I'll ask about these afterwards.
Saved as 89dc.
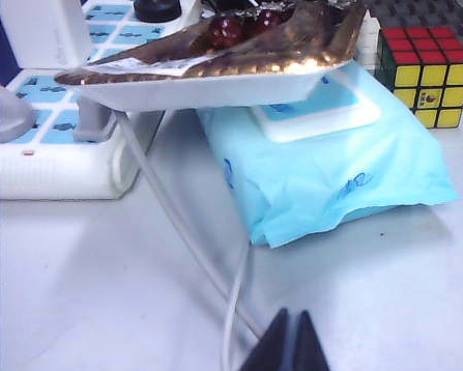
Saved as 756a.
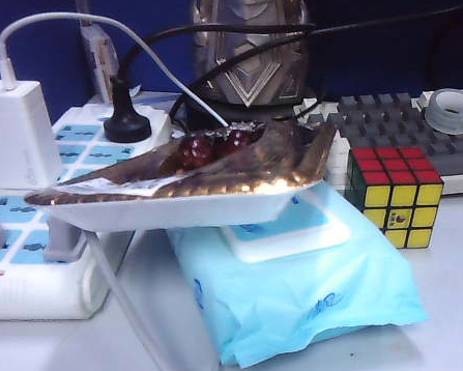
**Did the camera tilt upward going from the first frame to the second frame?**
yes

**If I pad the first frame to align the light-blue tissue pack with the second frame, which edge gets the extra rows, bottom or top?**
top

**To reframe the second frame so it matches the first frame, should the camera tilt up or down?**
down

